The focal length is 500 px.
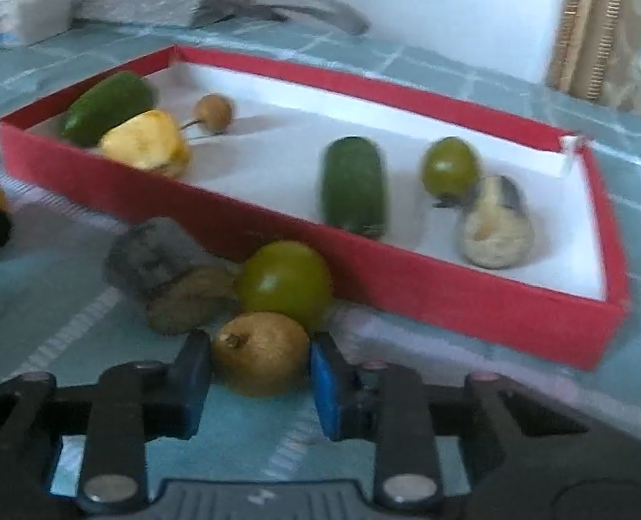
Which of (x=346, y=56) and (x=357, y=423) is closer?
(x=357, y=423)

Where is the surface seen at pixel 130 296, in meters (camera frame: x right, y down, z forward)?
(-0.066, 0.014, 0.170)

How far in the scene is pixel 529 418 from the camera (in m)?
0.080

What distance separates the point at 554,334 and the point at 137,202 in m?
0.186

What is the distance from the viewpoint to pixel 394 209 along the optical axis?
0.271 meters

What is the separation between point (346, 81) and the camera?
352 mm

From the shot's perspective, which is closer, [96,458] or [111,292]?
[96,458]

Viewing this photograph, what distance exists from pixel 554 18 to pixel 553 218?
50.0 cm

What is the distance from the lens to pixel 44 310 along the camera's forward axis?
0.179 meters

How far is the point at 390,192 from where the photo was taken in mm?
285

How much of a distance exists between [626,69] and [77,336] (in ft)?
2.338

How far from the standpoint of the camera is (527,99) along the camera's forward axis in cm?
50.3

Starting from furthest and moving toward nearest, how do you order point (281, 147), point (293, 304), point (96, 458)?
point (281, 147), point (293, 304), point (96, 458)

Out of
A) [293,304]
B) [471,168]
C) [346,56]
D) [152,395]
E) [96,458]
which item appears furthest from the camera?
[346,56]

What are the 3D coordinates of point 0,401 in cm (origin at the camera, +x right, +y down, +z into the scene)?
(-5.3, 2.5, 7.2)

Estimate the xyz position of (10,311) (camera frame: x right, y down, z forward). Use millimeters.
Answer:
(-121, 23, 174)

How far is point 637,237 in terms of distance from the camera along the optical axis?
297mm

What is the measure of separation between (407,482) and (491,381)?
3.5cm

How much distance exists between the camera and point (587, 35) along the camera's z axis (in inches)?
22.24

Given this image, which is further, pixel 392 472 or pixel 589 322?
pixel 589 322

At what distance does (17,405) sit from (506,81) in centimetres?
59.2

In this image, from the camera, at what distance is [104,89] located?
0.924 ft

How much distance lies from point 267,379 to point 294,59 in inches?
16.37
